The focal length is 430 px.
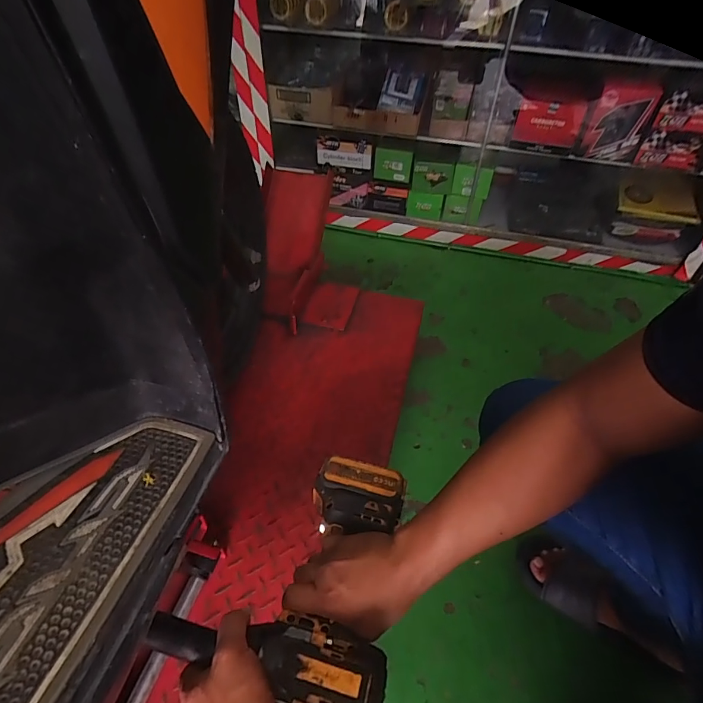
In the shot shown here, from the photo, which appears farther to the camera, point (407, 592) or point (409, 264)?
point (409, 264)

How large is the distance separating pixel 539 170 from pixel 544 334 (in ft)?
2.071

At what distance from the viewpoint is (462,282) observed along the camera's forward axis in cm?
122.9

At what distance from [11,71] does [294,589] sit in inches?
17.94

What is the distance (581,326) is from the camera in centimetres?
113.5

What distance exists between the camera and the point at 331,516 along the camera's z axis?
1.664 ft

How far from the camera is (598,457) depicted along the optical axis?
0.384 m

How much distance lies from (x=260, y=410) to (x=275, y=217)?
1.970ft

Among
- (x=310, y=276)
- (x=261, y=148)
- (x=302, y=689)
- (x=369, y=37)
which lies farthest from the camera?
(x=261, y=148)

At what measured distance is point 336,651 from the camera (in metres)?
0.398

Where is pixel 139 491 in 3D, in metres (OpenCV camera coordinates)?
(-0.186, 0.123, 0.374)

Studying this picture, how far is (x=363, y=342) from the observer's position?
915mm

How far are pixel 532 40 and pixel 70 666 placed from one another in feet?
4.235

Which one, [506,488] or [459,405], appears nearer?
[506,488]

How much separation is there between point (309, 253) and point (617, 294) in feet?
2.897

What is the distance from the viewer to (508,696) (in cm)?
62.4

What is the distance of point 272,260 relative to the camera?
125.8 cm

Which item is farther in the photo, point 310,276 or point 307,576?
point 310,276

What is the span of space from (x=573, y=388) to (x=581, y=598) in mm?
454

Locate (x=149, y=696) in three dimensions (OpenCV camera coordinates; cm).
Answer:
(-22.7, 38.9, 48.0)

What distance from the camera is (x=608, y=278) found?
1.251 meters

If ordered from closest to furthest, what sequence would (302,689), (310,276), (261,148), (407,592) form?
(302,689) → (407,592) → (310,276) → (261,148)

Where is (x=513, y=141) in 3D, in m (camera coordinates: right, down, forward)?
(0.411, -0.533, 1.078)
